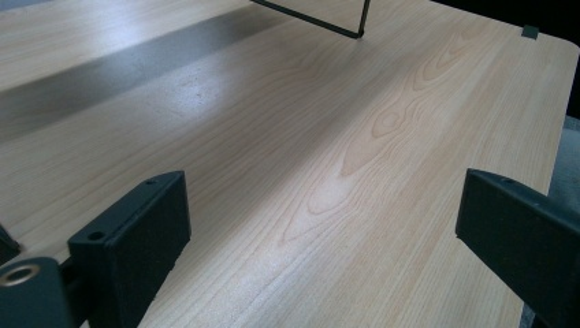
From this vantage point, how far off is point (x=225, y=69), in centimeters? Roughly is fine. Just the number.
32
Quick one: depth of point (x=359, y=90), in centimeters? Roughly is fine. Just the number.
31
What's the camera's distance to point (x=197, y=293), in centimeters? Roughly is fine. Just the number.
16
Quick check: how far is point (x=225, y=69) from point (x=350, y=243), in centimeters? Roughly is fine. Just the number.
23
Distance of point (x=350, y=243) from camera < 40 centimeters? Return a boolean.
True
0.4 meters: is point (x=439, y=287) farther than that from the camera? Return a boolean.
False
